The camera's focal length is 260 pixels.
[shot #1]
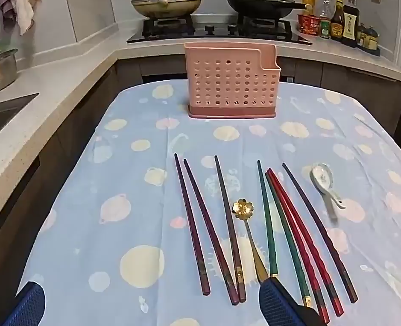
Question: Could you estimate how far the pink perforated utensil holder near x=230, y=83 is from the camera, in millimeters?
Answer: 487

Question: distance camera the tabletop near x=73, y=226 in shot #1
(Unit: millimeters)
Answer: 308

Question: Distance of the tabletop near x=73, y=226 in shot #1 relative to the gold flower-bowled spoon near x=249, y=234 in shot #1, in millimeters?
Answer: 228

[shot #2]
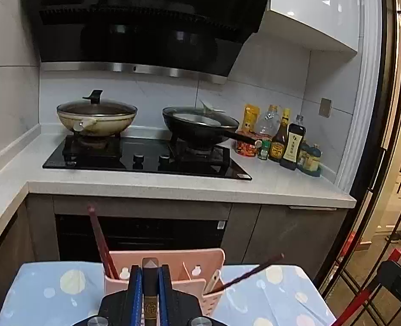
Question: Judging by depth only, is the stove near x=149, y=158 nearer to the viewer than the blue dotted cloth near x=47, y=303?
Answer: no

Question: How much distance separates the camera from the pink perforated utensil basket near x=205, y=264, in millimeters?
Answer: 403

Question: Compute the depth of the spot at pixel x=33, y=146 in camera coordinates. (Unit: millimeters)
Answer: 946

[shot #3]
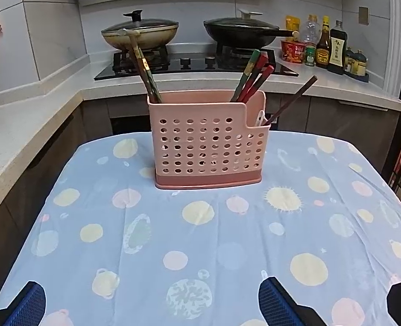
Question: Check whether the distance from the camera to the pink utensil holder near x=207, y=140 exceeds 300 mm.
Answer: yes

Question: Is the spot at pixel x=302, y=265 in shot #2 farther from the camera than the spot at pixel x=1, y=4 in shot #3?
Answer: yes

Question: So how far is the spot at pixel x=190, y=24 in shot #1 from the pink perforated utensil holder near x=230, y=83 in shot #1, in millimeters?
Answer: 770

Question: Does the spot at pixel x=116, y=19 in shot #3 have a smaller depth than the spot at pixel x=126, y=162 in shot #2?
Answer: no

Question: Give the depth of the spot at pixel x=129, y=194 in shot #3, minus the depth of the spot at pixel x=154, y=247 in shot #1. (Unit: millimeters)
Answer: 120

